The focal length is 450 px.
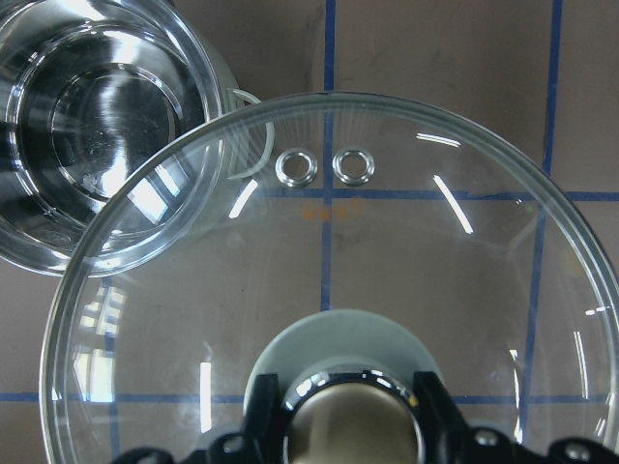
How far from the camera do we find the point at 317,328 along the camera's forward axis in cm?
15.9

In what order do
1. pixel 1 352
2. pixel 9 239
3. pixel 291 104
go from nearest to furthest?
pixel 291 104
pixel 9 239
pixel 1 352

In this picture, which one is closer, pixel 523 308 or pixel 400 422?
pixel 400 422

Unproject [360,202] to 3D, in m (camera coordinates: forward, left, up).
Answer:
(0.446, -0.045, 0.027)

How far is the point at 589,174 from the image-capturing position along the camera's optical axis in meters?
0.484

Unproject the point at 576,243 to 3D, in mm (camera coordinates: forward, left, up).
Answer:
(206, -121, -6)

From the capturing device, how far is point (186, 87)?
40.3cm

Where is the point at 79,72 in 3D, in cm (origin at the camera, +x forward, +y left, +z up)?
(42.0, 22.2, 14.8)

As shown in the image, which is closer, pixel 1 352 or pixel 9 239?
pixel 9 239

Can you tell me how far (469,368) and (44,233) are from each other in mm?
452

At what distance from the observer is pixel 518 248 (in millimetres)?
462

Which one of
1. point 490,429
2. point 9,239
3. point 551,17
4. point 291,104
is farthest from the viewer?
point 551,17

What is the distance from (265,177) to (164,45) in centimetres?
22.6

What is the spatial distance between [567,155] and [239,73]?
360 millimetres

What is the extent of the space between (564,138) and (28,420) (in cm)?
67.8

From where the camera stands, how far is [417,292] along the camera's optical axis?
49.3 cm

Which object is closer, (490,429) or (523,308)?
(490,429)

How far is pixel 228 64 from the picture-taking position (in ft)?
1.517

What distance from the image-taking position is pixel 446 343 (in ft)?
1.635

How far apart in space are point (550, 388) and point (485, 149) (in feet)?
1.221

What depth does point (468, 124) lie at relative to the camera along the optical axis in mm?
207

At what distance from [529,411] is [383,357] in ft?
1.369

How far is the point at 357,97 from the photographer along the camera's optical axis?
20.4 centimetres
